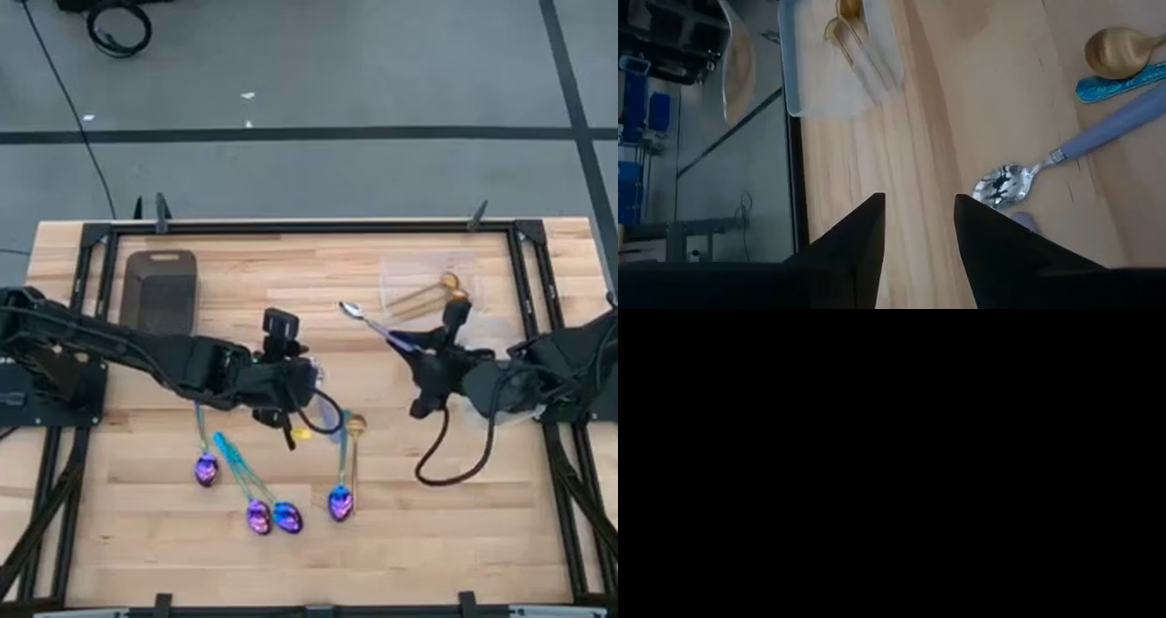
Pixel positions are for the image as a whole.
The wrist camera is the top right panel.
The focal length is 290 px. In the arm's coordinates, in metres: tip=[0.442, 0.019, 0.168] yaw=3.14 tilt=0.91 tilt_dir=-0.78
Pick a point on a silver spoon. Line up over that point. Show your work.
Silver spoon: pixel (1005, 185)
Going straight down, the gripper lands at: (1056, 220)
Gap right in the picture: about -0.031 m
Gap up in the picture: about 0.029 m
Picture right, in the arm's axes = (cos(yaw), sin(yaw)) = (cos(3.14), sin(3.14)) = (-1.000, 0.002)
Picture up, in the arm's axes = (-sin(yaw), cos(yaw)) = (-0.002, -1.000)
Move = gap right * picture right + gap up * picture up = -0.031 * (-1.000, 0.002) + 0.029 * (-0.002, -1.000) = (0.031, -0.029) m
Target = tip + move = (0.442, 0.019) + (0.031, -0.029) = (0.473, -0.010) m
Distance to move = sqrt(0.031^2 + (-0.029)^2) = 0.042 m
Lined up to begin with (within 0.02 m)? 0.042 >= 0.02, so no
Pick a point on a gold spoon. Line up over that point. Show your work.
Gold spoon: pixel (1118, 50)
Going straight down, the gripper lands at: (1056, 220)
Gap right in the picture: about 0.060 m
Gap up in the picture: about 0.115 m
Picture right, in the arm's axes = (cos(yaw), sin(yaw)) = (cos(3.14), sin(3.14)) = (-1.000, 0.002)
Picture up, in the arm's axes = (-sin(yaw), cos(yaw)) = (-0.002, -1.000)
Move = gap right * picture right + gap up * picture up = 0.060 * (-1.000, 0.002) + 0.115 * (-0.002, -1.000) = (-0.060, -0.115) m
Target = tip + move = (0.442, 0.019) + (-0.060, -0.115) = (0.382, -0.096) m
Distance to move = sqrt((-0.060)^2 + (-0.115)^2) = 0.130 m
Lined up to begin with (within 0.02 m)? 0.130 >= 0.02, so no
